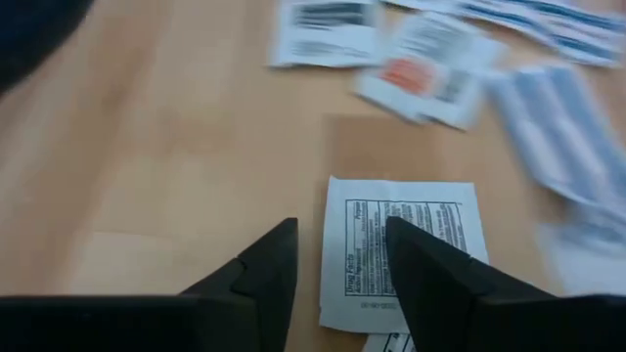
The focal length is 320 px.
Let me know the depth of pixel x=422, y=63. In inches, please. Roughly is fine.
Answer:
Close to 6 inches.
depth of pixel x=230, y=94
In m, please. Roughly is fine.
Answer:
It's 0.14 meters away.
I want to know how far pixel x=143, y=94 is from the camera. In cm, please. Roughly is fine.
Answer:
Pixel x=143, y=94 sits about 14 centimeters away.
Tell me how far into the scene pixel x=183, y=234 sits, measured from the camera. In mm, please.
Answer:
Depth: 113 millimeters.
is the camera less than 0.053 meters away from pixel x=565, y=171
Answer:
No.
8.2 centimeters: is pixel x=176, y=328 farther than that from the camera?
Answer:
No.
